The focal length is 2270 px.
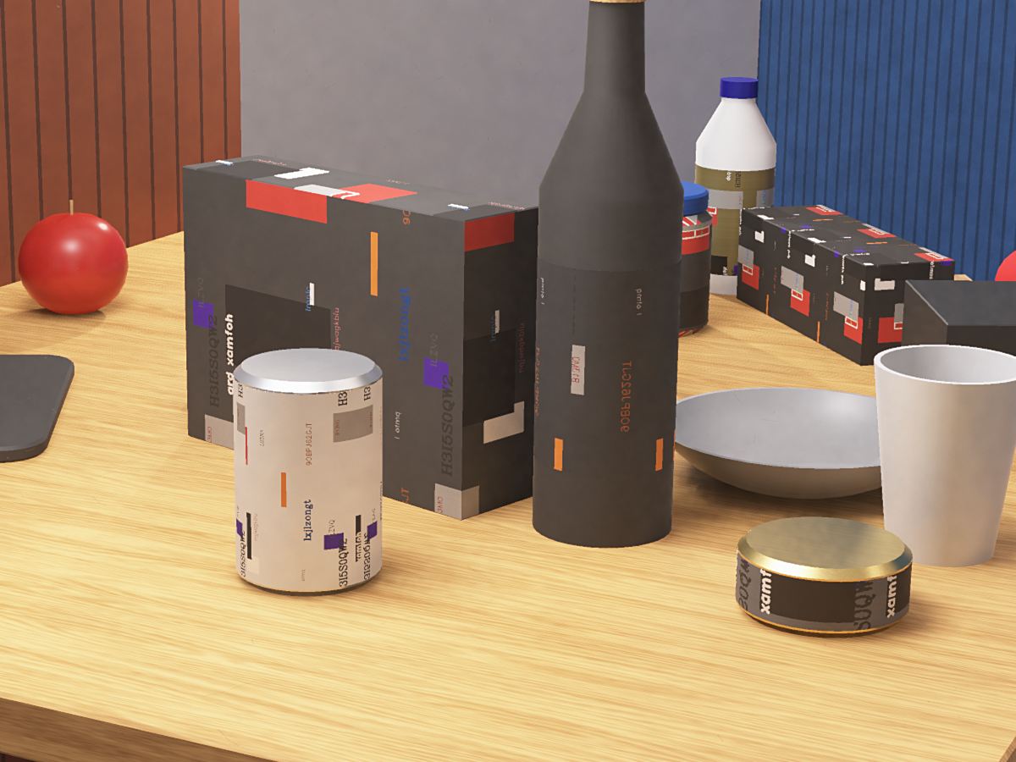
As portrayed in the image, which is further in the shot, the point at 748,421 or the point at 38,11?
the point at 38,11

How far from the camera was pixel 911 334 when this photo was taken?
1.49 m

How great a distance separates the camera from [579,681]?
102.5 centimetres

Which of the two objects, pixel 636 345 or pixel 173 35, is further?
pixel 173 35

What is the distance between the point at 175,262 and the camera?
1865mm

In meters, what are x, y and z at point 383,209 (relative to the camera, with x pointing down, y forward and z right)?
(-0.093, 1.236, -0.068)

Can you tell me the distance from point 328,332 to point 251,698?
0.33m

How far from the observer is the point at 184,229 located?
1.35m

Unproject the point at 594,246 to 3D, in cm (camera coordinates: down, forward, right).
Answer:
(-6.9, 116.0, 4.4)

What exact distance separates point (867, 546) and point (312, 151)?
3700mm

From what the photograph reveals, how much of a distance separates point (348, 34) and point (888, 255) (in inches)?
126.89

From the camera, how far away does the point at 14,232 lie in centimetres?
177.7

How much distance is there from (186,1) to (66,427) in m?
0.65

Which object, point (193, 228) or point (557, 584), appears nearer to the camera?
point (557, 584)

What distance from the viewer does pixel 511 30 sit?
4.90 meters

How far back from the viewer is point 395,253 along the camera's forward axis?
123.6cm

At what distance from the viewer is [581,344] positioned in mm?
1175

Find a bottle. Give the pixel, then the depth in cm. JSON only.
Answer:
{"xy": [734, 173], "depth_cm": 176.0}
